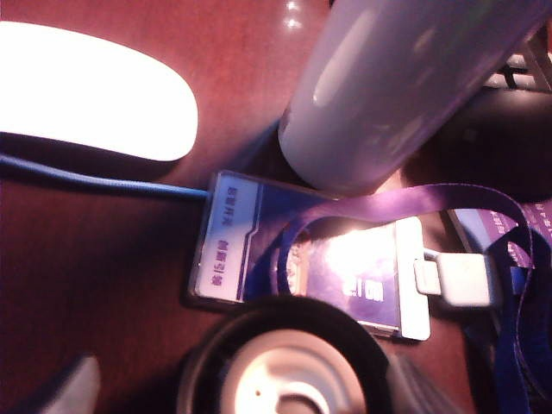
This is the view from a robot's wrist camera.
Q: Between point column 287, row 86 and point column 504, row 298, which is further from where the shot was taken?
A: point column 287, row 86
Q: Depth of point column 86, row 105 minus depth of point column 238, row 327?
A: approximately 63 mm
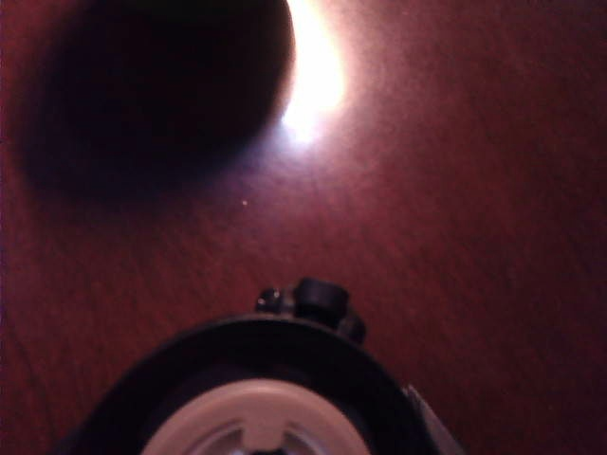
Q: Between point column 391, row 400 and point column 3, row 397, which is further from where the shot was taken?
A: point column 3, row 397
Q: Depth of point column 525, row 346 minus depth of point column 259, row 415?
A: approximately 52 mm
